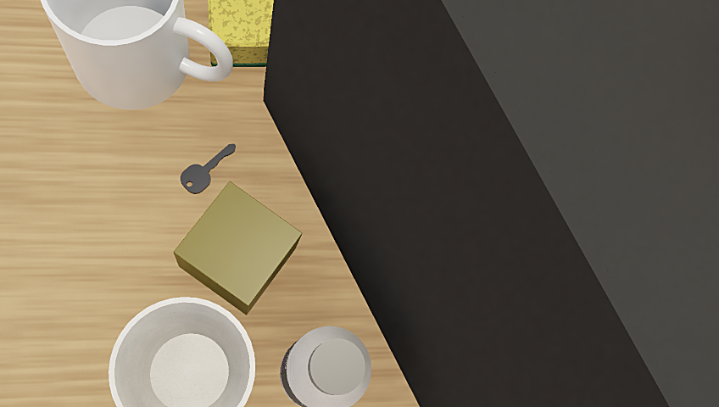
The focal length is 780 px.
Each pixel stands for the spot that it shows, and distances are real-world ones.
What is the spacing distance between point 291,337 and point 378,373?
6.5cm

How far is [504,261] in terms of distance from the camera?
0.290 meters

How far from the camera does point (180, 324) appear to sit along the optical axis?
48.8 centimetres

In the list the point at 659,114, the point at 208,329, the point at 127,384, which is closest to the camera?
the point at 659,114

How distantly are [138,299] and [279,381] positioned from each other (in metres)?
0.109

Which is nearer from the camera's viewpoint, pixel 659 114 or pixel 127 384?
pixel 659 114

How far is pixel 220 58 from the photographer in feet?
1.609

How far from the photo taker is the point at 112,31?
555mm

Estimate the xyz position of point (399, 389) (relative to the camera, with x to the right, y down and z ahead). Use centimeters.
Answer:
(2.8, 12.7, 53.2)

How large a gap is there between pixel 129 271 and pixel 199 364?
3.08 inches

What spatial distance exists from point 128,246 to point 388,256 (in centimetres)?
19.4

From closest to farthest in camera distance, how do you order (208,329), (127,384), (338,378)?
(338,378) → (127,384) → (208,329)

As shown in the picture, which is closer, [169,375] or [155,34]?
[155,34]

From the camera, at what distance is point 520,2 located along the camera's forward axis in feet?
0.821

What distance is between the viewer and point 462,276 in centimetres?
33.9

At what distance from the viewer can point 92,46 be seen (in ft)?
1.475

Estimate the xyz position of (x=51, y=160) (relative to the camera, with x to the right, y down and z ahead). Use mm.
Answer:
(-210, -29, 531)

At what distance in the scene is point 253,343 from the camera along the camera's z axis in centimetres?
52.3

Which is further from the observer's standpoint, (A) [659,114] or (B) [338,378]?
(B) [338,378]

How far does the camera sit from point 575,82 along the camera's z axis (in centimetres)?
24.6

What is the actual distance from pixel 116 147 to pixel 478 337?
1.007 ft

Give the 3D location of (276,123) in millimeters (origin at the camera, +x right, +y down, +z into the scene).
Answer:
(-59, -57, 556)

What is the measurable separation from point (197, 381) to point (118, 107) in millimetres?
197
